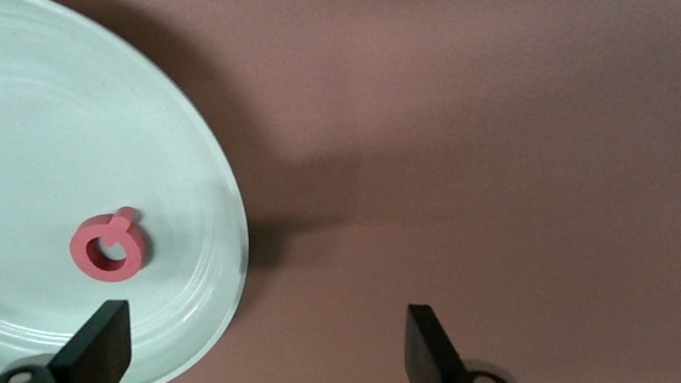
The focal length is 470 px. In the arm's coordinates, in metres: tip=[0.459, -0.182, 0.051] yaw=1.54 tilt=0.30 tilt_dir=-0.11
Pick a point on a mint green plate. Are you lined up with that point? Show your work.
Mint green plate: pixel (46, 126)
Going straight down, the gripper lands at: (279, 234)
Gap right in the picture: about -0.097 m
Gap up in the picture: about 0.056 m
Picture right, in the arm's axes = (cos(yaw), sin(yaw)) = (cos(1.54), sin(1.54)) = (0.031, 1.000)
Picture up, in the arm's axes = (-sin(yaw), cos(yaw)) = (-1.000, 0.031)
Move = gap right * picture right + gap up * picture up = -0.097 * (0.031, 1.000) + 0.056 * (-1.000, 0.031) = (-0.059, -0.095) m
Target = tip + move = (0.459, -0.182) + (-0.059, -0.095) = (0.400, -0.277) m
Length of the move = sqrt((-0.059)^2 + (-0.095)^2) = 0.112 m
Lined up (within 0.02 m)? 0.112 >= 0.02, so no
